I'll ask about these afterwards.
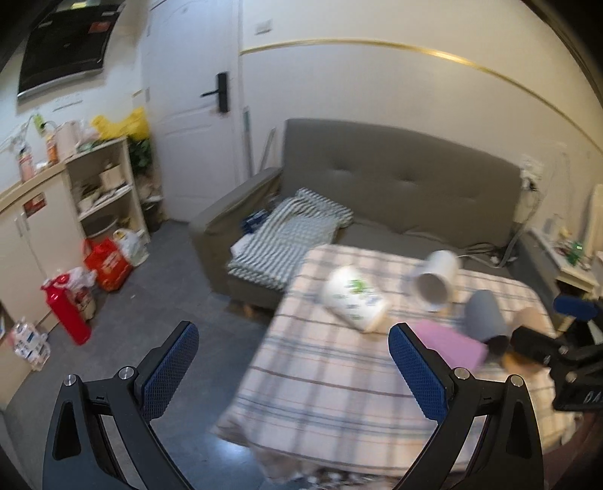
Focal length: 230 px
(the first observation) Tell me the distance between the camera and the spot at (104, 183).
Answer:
42.9 inches
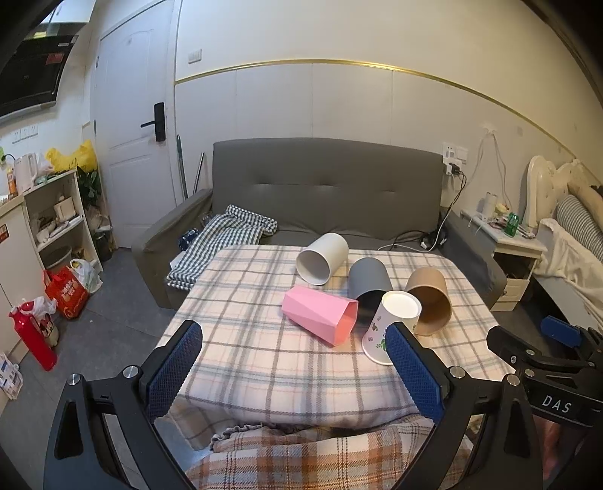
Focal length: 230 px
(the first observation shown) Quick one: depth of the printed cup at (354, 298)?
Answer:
11.2 inches
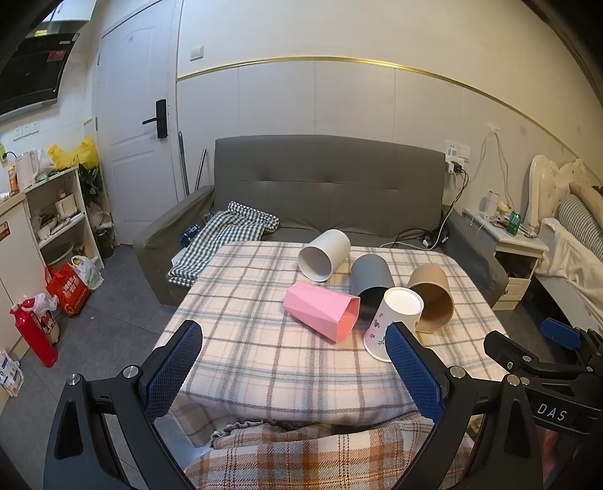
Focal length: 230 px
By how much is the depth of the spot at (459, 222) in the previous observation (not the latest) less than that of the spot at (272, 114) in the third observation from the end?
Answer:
5.9 inches
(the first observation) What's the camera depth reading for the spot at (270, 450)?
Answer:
6.9 inches
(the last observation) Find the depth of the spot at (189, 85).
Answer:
37.0 inches
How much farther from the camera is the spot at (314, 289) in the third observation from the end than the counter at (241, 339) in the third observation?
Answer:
2.6 inches
